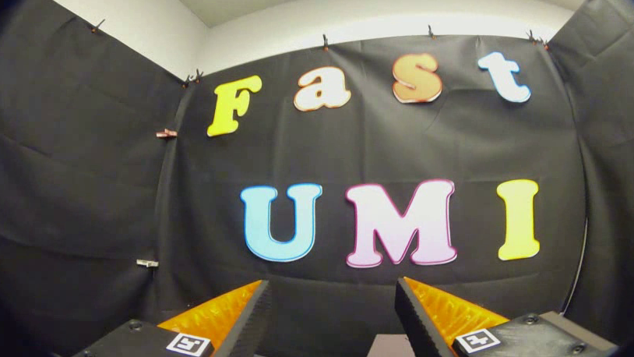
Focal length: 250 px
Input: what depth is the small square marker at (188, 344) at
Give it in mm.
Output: 67 millimetres
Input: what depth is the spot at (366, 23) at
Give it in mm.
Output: 1498 millimetres
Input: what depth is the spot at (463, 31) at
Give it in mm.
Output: 920 millimetres
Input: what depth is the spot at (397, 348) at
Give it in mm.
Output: 339 millimetres
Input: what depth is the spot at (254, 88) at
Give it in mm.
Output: 1147 millimetres
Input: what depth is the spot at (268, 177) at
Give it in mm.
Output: 962 millimetres
